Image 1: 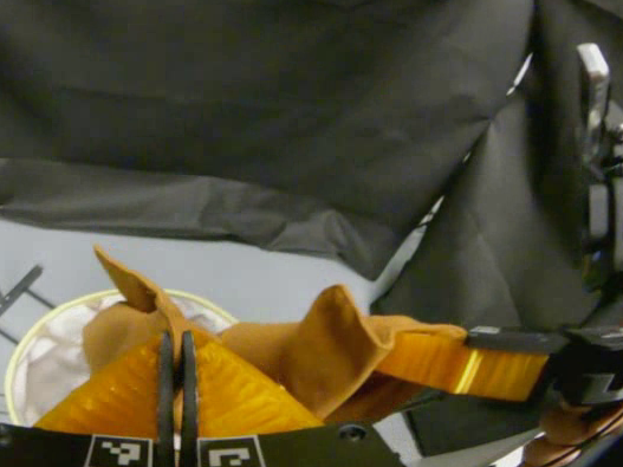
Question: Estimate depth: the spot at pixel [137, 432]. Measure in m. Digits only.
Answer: 0.077

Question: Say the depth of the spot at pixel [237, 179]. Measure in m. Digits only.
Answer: 1.054

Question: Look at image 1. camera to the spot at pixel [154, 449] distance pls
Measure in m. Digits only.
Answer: 0.067

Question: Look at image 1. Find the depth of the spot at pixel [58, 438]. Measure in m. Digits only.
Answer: 0.059

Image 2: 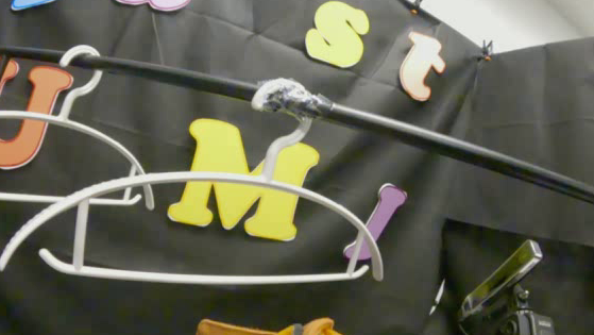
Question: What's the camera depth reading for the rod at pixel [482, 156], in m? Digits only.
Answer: 0.228

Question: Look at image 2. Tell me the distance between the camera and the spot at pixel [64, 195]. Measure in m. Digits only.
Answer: 0.641

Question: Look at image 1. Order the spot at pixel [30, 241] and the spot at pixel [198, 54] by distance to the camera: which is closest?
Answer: spot at pixel [198, 54]

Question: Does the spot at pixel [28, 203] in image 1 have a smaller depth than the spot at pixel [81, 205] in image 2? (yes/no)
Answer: no

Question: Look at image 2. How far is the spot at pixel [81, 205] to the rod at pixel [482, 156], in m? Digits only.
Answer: 0.283

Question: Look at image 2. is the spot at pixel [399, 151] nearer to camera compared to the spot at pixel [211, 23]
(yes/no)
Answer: no

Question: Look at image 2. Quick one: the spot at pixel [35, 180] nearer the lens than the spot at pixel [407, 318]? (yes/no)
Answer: yes

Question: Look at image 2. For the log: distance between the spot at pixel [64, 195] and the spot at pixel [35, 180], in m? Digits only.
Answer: 0.084

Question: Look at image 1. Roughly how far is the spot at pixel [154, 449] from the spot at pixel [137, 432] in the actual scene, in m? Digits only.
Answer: 0.013

